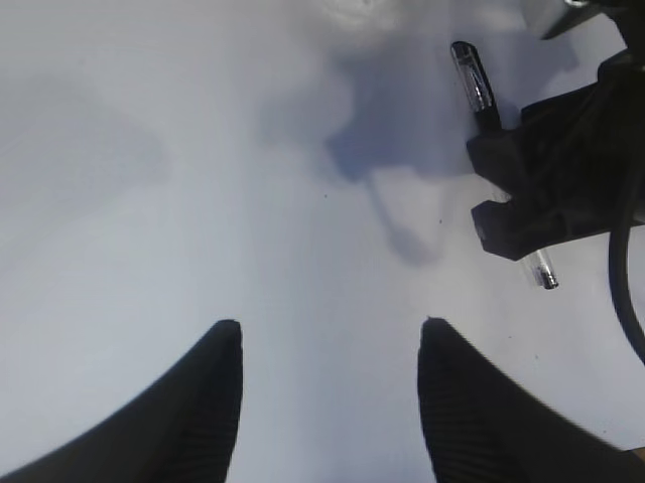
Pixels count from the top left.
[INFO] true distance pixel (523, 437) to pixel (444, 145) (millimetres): 221
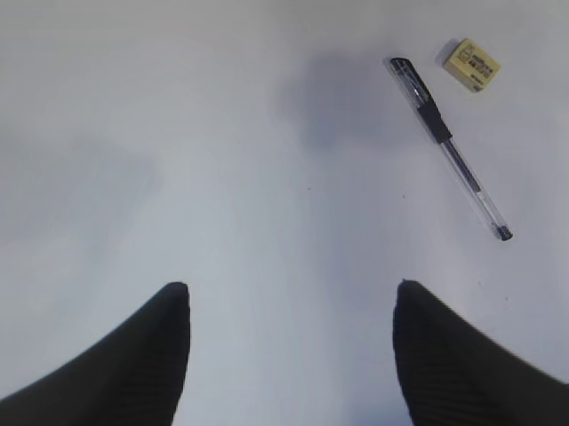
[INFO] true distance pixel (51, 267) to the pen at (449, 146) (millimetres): 285
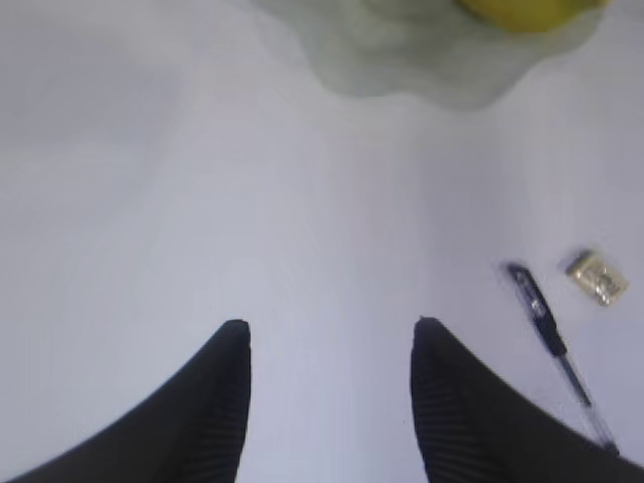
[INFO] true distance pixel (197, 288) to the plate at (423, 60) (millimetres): 208
